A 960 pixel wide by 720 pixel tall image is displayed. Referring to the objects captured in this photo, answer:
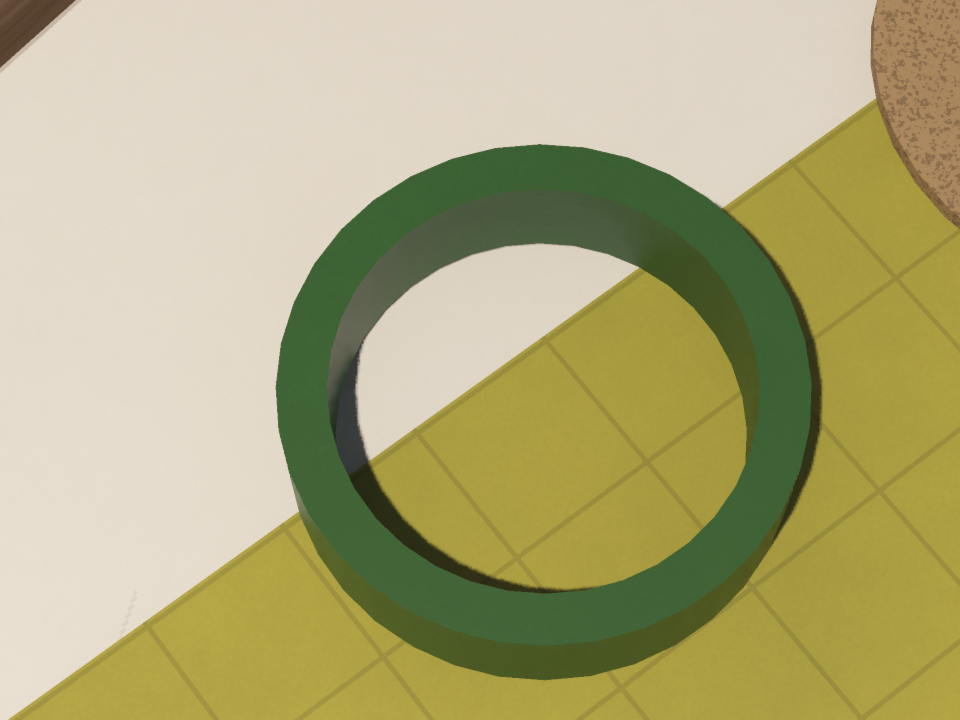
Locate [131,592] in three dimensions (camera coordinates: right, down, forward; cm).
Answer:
(-6.3, 4.2, 44.0)

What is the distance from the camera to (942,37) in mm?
474

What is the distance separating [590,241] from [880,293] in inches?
2.19

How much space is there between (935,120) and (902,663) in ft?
0.35

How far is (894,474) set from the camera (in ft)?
1.46

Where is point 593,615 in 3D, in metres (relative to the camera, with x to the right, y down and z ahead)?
(0.019, 0.043, 0.412)

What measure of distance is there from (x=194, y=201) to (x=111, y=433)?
49mm

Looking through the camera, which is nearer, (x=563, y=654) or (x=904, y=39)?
(x=563, y=654)

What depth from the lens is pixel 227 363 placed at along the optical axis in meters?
0.46

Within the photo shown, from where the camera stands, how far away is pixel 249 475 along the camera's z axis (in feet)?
1.47

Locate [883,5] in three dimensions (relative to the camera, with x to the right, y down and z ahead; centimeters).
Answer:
(7.9, -7.0, 47.7)

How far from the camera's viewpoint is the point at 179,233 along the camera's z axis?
1.529ft

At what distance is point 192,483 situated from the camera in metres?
0.45

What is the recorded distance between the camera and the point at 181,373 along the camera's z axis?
1.495ft

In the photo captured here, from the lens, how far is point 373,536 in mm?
417

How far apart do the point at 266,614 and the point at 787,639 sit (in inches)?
3.68

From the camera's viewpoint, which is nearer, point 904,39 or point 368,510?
point 368,510

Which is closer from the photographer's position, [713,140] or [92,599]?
[92,599]

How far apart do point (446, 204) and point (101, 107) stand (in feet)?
0.26

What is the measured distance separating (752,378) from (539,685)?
0.219 ft

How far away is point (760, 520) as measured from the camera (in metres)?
0.42
